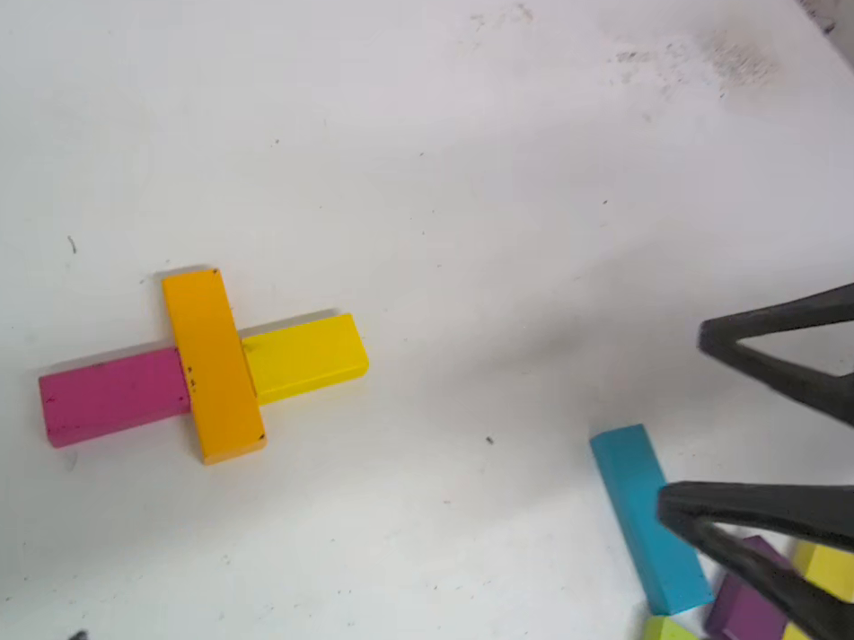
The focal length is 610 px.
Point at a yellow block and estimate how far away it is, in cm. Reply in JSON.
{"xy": [307, 355], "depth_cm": 30.8}
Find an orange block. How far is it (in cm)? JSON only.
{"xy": [215, 364], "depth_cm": 29.2}
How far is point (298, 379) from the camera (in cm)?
30.1
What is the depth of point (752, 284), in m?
0.44
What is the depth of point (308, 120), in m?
0.39
